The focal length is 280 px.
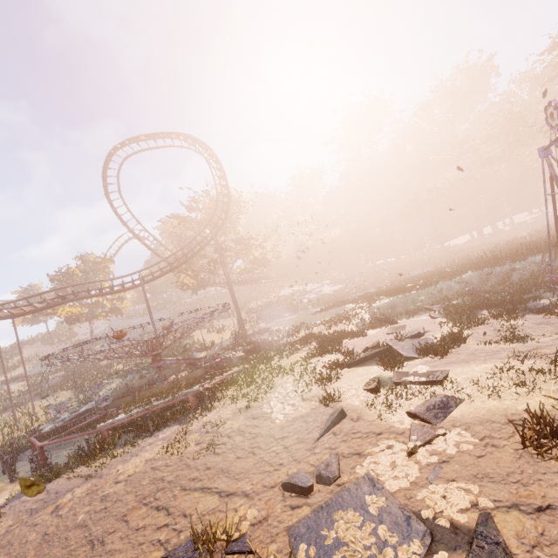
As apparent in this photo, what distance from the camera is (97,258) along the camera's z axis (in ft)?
140

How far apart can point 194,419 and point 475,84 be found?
76627mm

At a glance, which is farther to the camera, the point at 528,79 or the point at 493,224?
the point at 493,224

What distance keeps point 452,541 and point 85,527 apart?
6947mm

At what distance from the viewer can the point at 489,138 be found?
5319 cm

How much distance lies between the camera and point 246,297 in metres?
66.2

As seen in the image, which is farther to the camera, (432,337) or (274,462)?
(432,337)

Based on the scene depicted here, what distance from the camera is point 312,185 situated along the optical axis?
66.8m

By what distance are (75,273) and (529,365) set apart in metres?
46.3

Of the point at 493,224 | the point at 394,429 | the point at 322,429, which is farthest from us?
the point at 493,224

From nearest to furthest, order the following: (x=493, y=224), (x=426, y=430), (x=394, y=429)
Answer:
(x=426, y=430)
(x=394, y=429)
(x=493, y=224)

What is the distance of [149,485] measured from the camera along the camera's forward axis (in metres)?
6.40

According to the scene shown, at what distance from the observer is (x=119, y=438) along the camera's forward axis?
32.7 ft

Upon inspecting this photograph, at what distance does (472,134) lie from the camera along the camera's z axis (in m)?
67.7

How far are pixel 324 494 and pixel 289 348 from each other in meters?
12.5

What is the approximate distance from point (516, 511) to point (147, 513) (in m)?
6.36

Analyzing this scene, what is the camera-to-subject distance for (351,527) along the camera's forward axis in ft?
12.5

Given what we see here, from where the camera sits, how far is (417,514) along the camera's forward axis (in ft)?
12.6

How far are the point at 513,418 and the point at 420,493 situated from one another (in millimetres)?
2525

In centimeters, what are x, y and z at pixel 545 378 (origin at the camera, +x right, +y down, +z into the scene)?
(563, 211, 590)

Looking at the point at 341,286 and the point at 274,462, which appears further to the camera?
the point at 341,286

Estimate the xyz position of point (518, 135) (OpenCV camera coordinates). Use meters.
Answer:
(42.60, -25.53, 49.66)

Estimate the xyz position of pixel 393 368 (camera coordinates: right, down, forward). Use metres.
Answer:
(3.87, 3.02, 9.41)
